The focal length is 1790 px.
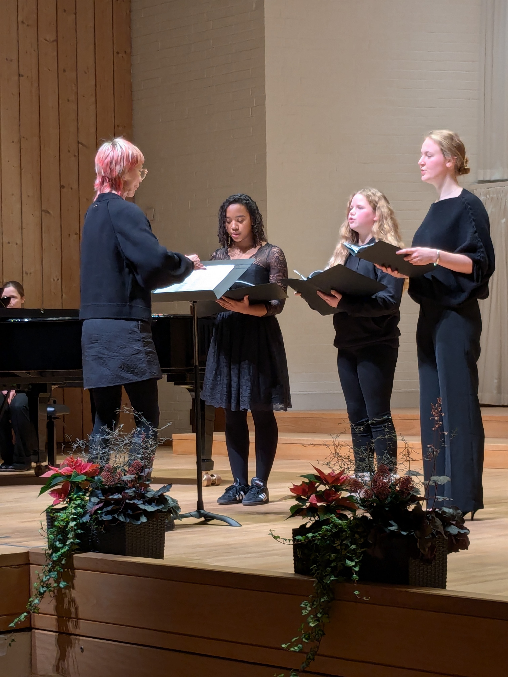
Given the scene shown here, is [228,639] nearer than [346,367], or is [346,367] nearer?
[228,639]

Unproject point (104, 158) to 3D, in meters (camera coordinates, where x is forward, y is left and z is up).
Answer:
(6.76, 0.56, 0.68)

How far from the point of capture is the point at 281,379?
26.7 feet

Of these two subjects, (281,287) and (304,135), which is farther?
(304,135)

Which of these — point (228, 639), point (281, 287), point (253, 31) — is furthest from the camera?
point (253, 31)

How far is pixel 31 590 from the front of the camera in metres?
5.81

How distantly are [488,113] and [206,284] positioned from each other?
852 cm

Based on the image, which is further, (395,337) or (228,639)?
(395,337)

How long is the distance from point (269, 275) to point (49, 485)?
9.01 feet

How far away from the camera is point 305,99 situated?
1478cm

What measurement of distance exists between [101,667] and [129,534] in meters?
0.42

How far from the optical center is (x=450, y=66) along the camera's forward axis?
15.1 metres

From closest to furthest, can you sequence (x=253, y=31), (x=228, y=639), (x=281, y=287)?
(x=228, y=639)
(x=281, y=287)
(x=253, y=31)

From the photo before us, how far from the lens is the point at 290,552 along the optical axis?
6.03m

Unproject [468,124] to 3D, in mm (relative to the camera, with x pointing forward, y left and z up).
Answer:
(15132, -1809, 1811)

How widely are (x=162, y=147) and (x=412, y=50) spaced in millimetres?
2528

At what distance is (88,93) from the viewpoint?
15958mm

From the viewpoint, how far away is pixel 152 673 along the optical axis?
529 cm

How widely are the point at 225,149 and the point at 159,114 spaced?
1.13 metres

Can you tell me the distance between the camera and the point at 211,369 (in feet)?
27.1

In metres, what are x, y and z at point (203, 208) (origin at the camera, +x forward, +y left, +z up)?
(15.53, 0.44, 1.13)

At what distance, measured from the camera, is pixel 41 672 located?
5737mm

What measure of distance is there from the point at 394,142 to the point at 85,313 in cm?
861
